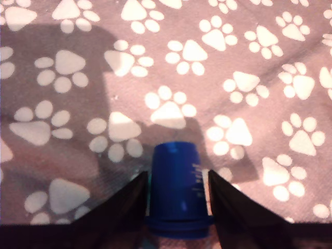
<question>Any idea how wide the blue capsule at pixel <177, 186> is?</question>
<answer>about 2.7 cm</answer>
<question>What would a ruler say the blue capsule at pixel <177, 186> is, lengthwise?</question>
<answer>about 4.4 cm</answer>
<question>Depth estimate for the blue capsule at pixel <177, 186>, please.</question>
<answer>about 10.6 cm</answer>
